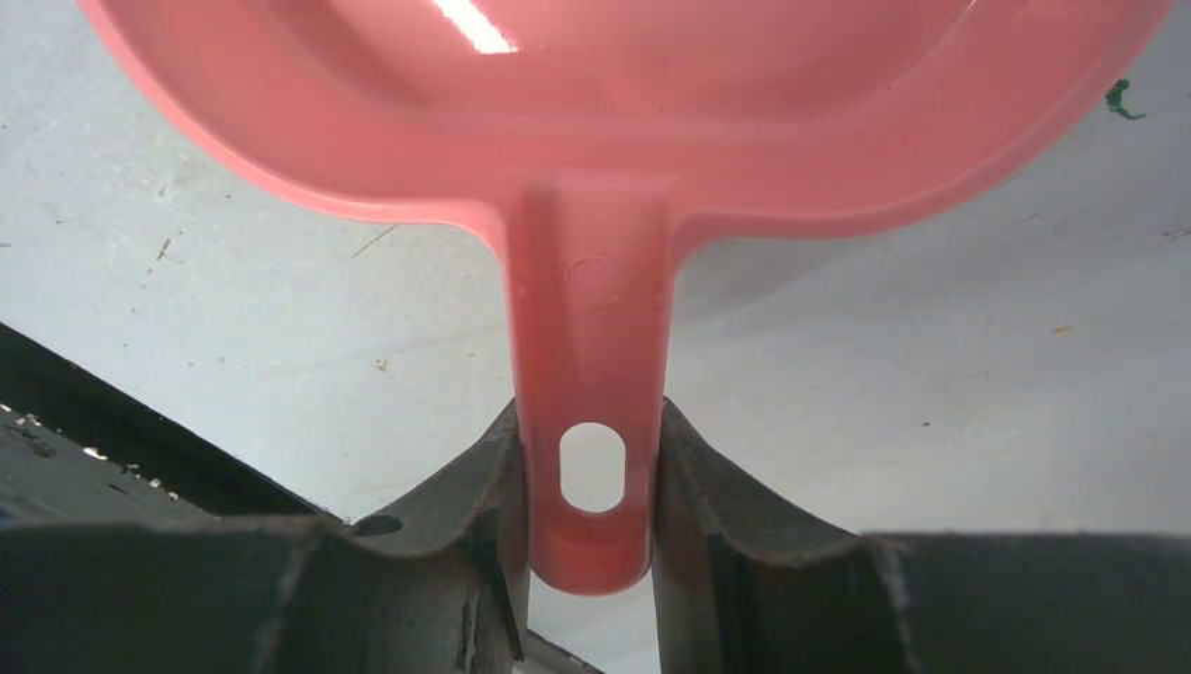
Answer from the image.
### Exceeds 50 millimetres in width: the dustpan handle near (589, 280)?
No

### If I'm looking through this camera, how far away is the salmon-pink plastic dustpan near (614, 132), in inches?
Around 4.2 inches

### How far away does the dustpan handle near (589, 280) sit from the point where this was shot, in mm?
Around 98 millimetres

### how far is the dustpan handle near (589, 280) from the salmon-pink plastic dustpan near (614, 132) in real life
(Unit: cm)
Around 2.9 centimetres

